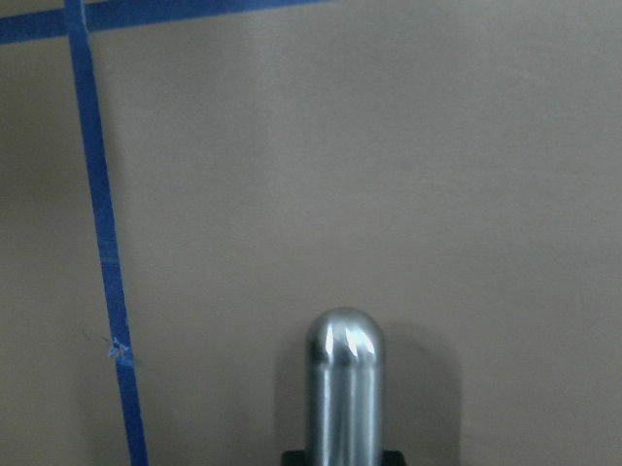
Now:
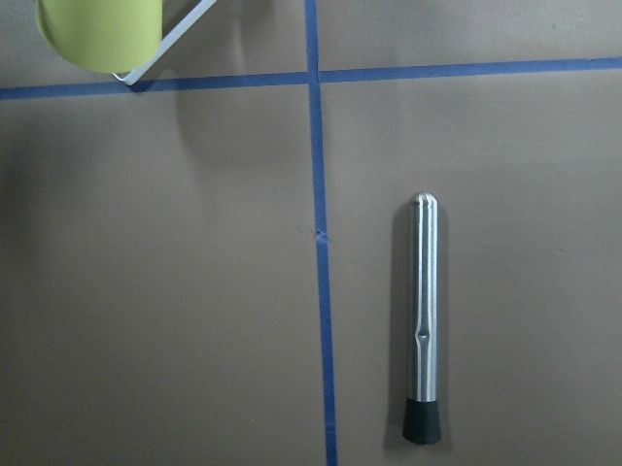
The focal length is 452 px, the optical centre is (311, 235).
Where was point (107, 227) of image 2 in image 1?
out of view
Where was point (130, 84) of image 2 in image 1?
out of view
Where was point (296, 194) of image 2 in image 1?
[74, 269]
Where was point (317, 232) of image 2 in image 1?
[115, 345]
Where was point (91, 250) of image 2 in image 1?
out of view
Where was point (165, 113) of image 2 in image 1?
out of view
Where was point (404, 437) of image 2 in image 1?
out of view
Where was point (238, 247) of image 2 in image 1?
[1, 348]
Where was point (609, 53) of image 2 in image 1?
out of view
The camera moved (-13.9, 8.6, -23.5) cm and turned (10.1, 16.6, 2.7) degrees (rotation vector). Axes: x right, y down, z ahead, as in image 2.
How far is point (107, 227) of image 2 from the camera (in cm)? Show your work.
Same point in image 1: out of view, so can't triangulate
Depth by eye ≈ 38.5 cm
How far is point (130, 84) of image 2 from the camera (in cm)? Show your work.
Same point in image 1: out of view, so can't triangulate
Depth by eye ≈ 37.8 cm
